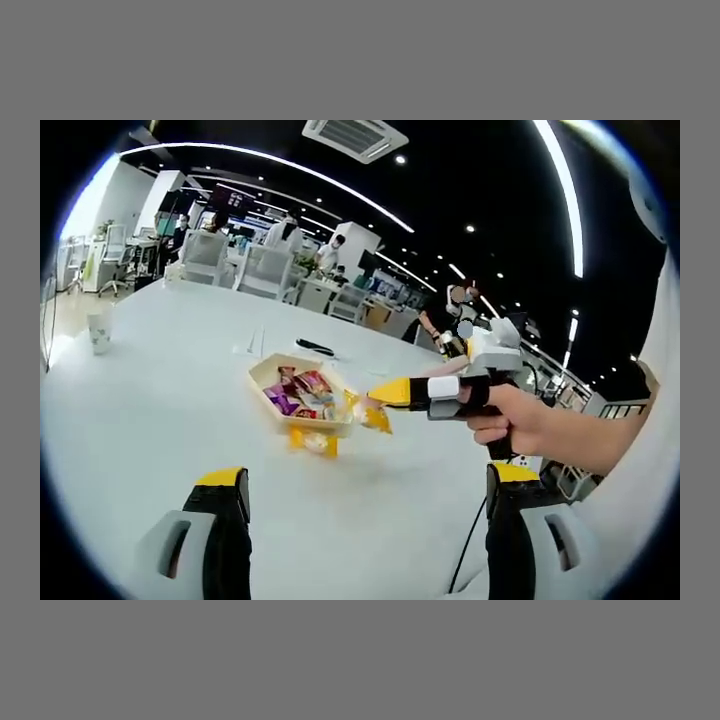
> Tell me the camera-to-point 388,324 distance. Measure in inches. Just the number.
185.5
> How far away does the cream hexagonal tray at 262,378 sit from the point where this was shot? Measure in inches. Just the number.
14.2
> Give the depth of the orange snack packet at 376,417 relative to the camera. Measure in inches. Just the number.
8.9
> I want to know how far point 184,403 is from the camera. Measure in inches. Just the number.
8.9
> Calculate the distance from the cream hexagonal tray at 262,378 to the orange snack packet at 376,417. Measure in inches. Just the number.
9.7
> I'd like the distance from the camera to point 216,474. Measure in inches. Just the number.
3.1
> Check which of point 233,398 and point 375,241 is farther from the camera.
point 375,241
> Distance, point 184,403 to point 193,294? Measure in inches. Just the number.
23.8
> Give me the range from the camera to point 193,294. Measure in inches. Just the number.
22.2
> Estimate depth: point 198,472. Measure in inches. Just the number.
6.4
